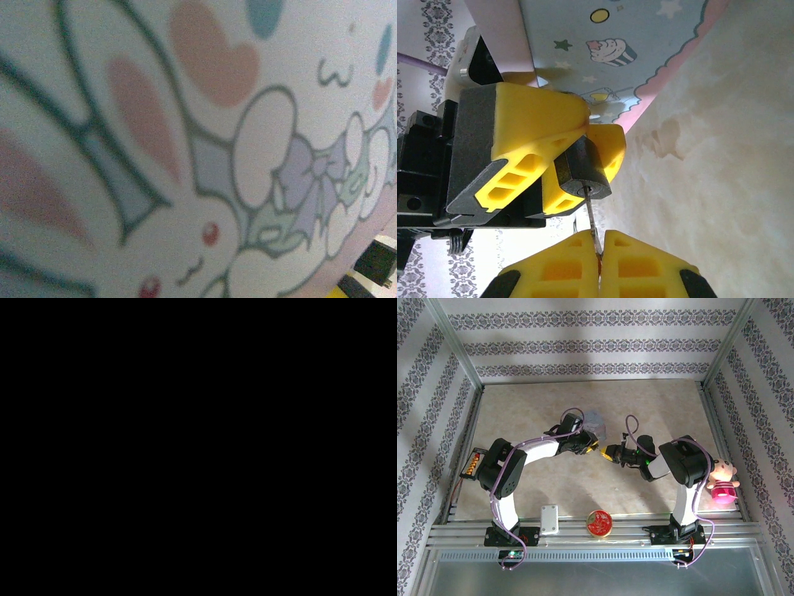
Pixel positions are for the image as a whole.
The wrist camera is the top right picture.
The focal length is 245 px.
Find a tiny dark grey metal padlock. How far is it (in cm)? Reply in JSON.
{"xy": [581, 170], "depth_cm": 10.1}
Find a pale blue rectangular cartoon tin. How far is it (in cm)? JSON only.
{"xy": [644, 37], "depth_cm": 8.1}
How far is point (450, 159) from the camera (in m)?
0.125
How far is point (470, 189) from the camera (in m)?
0.096
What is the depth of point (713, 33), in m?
0.118
